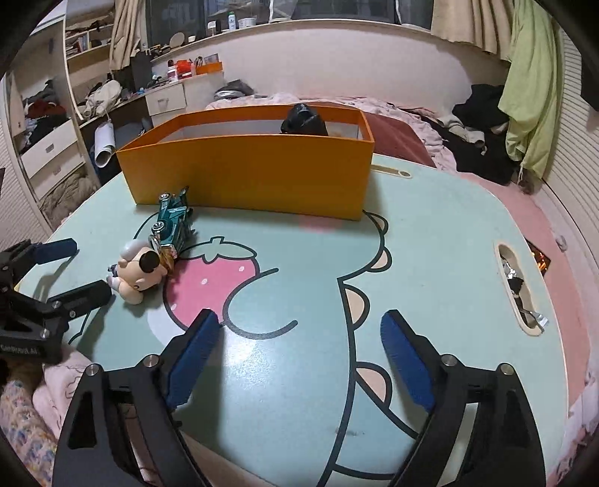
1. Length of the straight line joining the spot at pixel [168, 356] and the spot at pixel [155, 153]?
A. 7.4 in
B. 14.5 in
A
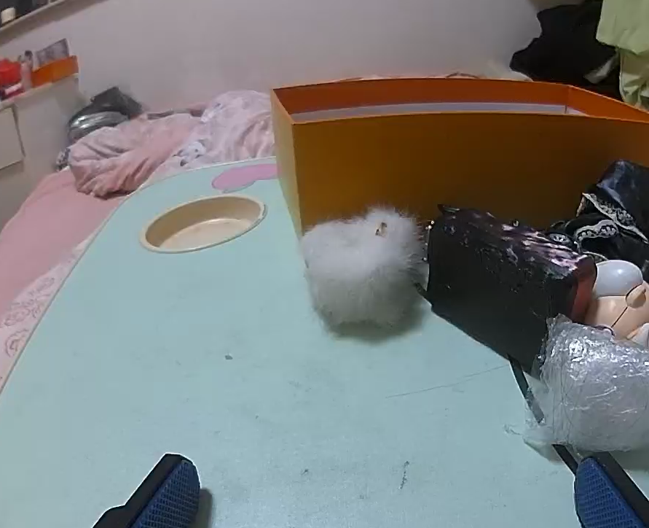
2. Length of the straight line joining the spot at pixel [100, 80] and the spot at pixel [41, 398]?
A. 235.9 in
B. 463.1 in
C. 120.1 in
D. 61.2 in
D
